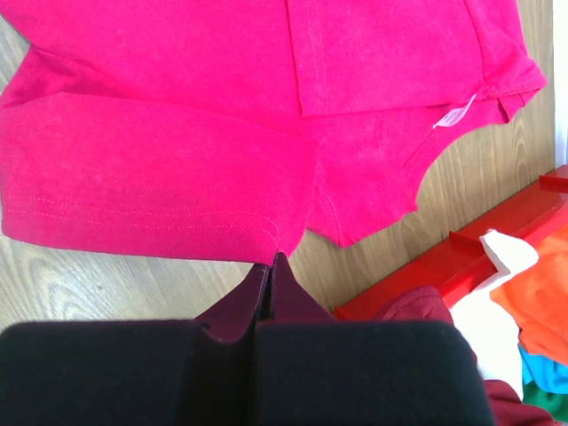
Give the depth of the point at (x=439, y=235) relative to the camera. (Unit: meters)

approx. 0.363 meters

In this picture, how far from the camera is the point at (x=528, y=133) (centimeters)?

approx. 38.4 centimeters

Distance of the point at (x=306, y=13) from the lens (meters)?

approx. 0.245 meters

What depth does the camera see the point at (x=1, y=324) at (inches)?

approx. 8.6 inches

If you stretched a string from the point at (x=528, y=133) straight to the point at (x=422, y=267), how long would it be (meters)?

approx. 0.206 meters

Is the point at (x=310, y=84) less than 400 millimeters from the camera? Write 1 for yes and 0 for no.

1

